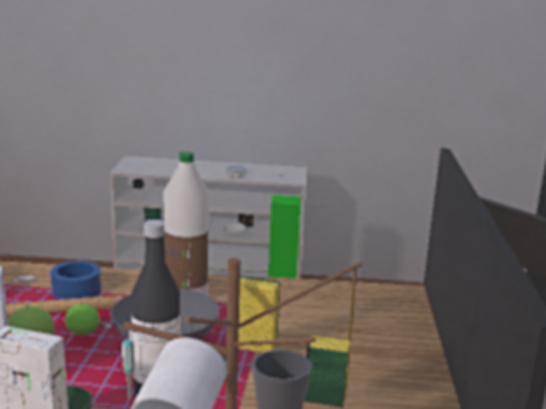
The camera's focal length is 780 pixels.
<question>In this picture, how far from the camera is the point at [420, 308]?</question>
<answer>Roughly 161.5 cm</answer>
<question>What's the depth of the box at [30, 390] in this frame?</question>
<answer>Roughly 108.7 cm</answer>
<question>whats closer to the camera the cup at [280, 394] or the sponge at [254, 303]</question>
<answer>The cup</answer>
<question>Using depth, how far is the point at [492, 322] from the sponge at [254, 303]?</question>
<answer>Roughly 34.2 cm</answer>
